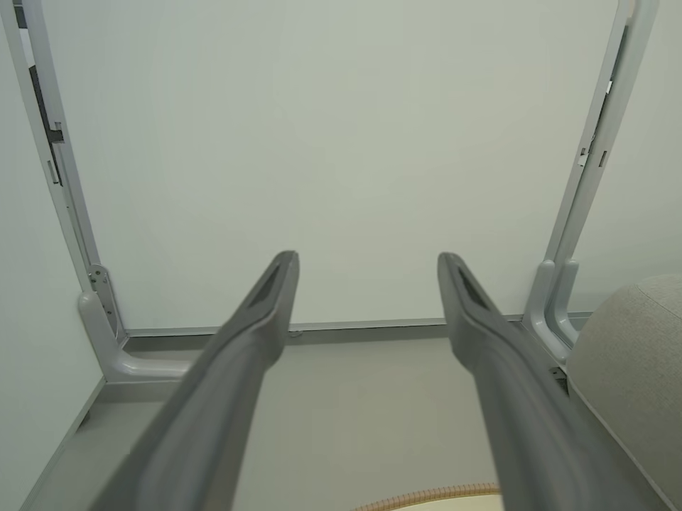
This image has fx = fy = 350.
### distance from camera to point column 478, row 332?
About 7.7 centimetres from the camera.

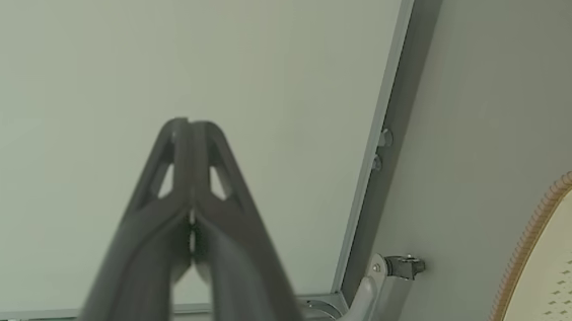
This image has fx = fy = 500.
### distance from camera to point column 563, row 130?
About 65.2 centimetres from the camera.

